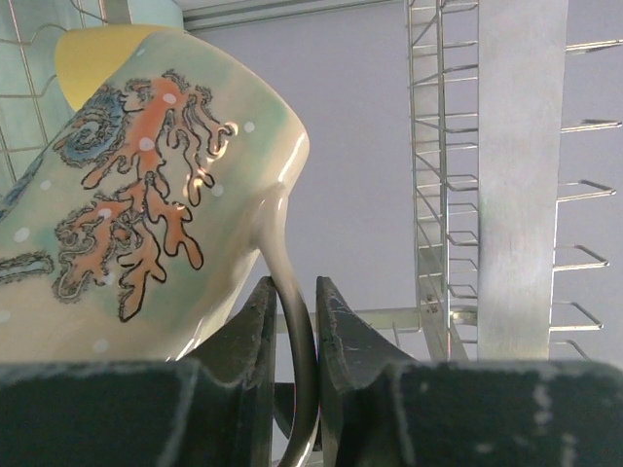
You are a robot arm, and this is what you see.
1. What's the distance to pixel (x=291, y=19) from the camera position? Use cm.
74.7 cm
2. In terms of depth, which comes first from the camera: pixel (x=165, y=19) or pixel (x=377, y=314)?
Pixel (x=377, y=314)
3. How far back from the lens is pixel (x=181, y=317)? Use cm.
12.2 cm
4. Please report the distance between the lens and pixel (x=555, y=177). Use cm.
16.2 cm
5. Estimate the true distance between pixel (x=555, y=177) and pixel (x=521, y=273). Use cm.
4.1 cm
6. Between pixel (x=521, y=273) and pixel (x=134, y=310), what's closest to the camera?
Pixel (x=134, y=310)
